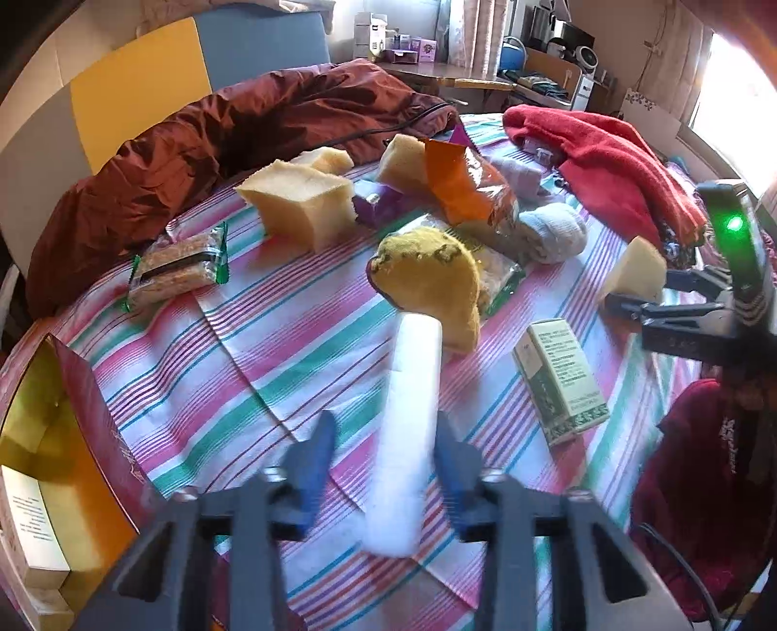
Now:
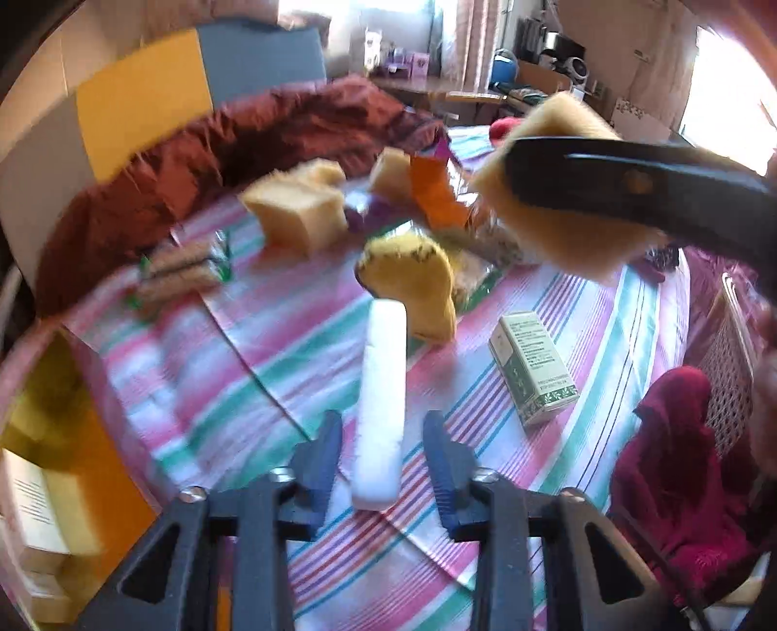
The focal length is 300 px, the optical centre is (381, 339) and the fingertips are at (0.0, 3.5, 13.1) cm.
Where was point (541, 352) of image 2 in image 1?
[572, 367]
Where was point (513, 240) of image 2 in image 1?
[536, 235]
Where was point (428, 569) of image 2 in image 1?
[445, 599]
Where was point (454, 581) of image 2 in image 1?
[472, 609]
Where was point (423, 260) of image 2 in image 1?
[447, 262]
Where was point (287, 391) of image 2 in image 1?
[290, 408]
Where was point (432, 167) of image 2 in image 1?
[449, 154]
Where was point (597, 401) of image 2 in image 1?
[622, 416]
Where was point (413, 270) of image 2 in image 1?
[436, 273]
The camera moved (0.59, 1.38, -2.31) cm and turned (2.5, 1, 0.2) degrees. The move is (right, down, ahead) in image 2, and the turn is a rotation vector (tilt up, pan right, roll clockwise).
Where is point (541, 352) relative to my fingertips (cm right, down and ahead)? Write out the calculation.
Same point in image 1: (572, 367)
Lens distortion: too large to triangulate
Depth by eye ~ 17.3 cm
Right of the camera ~ 10.3 cm
Down from the camera ~ 0.8 cm
Offset = (right, down, depth) - fingertips = (10.3, 0.8, 17.3) - (0.0, 3.5, 13.1) = (10.3, -2.7, 4.2) cm
Would closing now pinch that exact spot? no
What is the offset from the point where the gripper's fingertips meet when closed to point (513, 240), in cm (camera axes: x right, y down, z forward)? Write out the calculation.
Same point in image 1: (536, 235)
Lens distortion: too large to triangulate
Depth by eye ~ 24.5 cm
Right of the camera ~ 12.0 cm
Down from the camera ~ -9.1 cm
Offset = (right, down, depth) - fingertips = (12.0, -9.1, 24.5) - (0.0, 3.5, 13.1) = (12.0, -12.6, 11.4) cm
Would closing now pinch that exact spot? no
